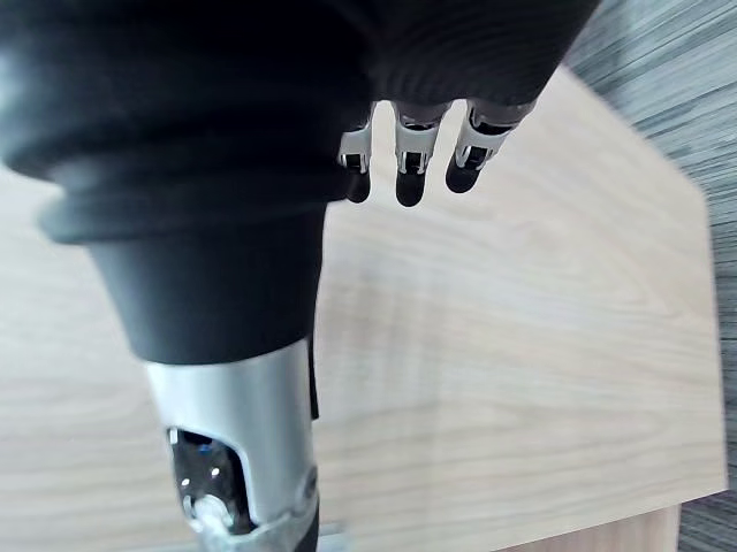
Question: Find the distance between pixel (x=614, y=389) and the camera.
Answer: 36.6 cm

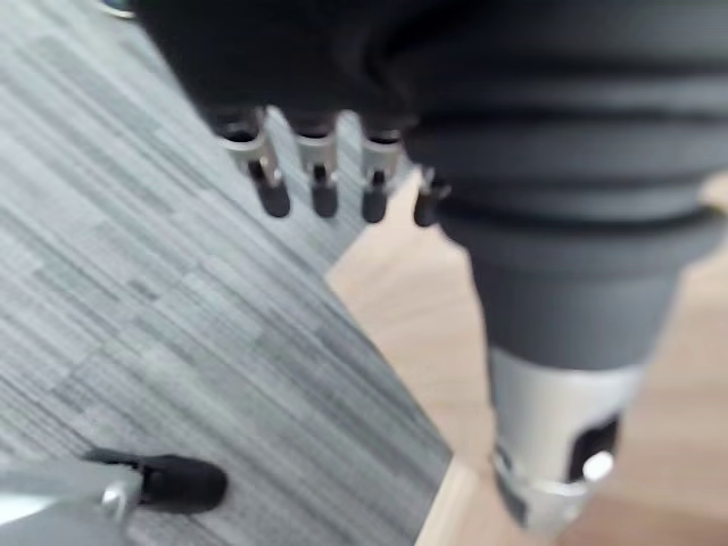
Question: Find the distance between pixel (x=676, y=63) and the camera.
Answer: 3.3 cm

